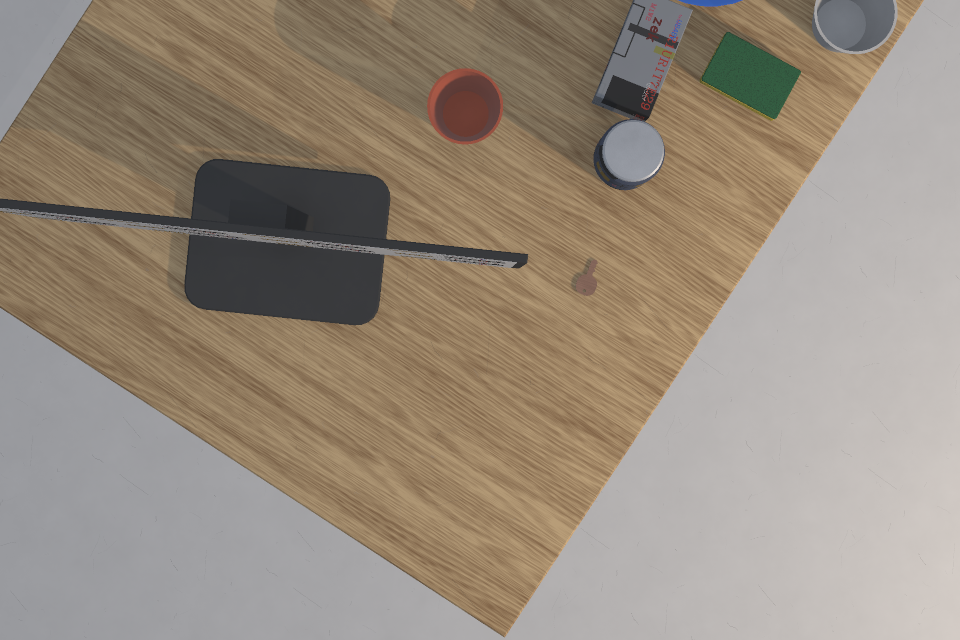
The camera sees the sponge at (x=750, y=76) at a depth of 6 ft.
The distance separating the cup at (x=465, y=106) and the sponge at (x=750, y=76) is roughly 1 ft.
